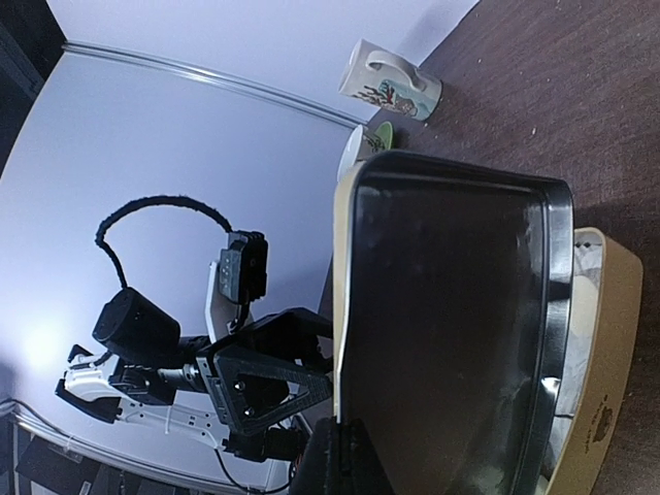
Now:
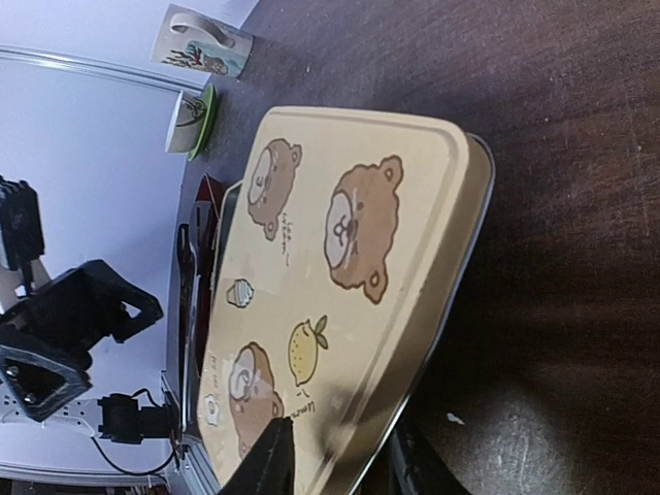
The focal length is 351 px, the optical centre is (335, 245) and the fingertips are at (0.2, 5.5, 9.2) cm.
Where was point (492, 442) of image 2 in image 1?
out of view
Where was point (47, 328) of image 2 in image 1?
[272, 353]
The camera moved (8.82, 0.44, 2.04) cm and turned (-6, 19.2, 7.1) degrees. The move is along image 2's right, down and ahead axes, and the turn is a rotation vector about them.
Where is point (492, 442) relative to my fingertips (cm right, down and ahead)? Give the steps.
Match in image 1: out of view, so can't triangulate
Depth by eye ≈ 10.3 cm
Right of the camera ≈ 5.6 cm
Down from the camera ≈ 7.1 cm
Offset = (right, down, depth) - fingertips = (5.6, 7.1, 10.3) - (0.2, 5.5, 9.2) = (5.4, 1.6, 1.1) cm
Between the fingers? no
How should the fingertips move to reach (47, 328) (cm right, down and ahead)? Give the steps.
Match in image 1: (272, 353)
Lens distortion: too large to triangulate
Depth by eye ≈ 18.0 cm
Right of the camera ≈ -19.8 cm
Down from the camera ≈ 5.7 cm
Offset = (right, down, depth) - fingertips = (-19.8, 5.7, 18.0) - (0.2, 5.5, 9.2) = (-20.0, 0.2, 8.8) cm
Between the fingers? no
